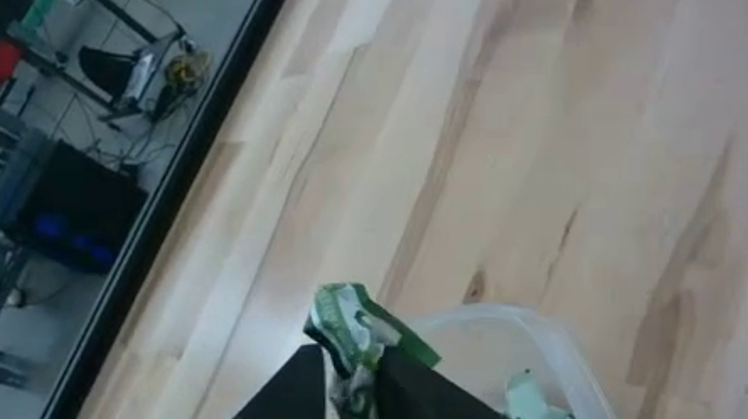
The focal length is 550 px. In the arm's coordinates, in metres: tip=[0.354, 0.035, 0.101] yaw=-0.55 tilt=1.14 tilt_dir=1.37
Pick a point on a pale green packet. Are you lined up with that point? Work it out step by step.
Pale green packet: at (351, 327)
Where the gripper would land, going straight down: (351, 369)
Error right in the image ~ 0.005 m
Error up in the image ~ 0.005 m
Image right, in the arm's axes = (cos(yaw), sin(yaw)) = (cos(-0.55), sin(-0.55)) = (0.853, -0.523)
Image up, in the arm's axes = (-sin(yaw), cos(yaw)) = (0.523, 0.853)
Move = error right * image right + error up * image up = 0.005 * (0.853, -0.523) + 0.005 * (0.523, 0.853) = (0.007, 0.002) m
Target = tip + move = (0.354, 0.035) + (0.007, 0.002) = (0.361, 0.037) m
Distance to move = sqrt(0.007**2 + 0.002**2) = 0.007 m
Lined up (within 0.02 m)? 0.007 < 0.02, so yes
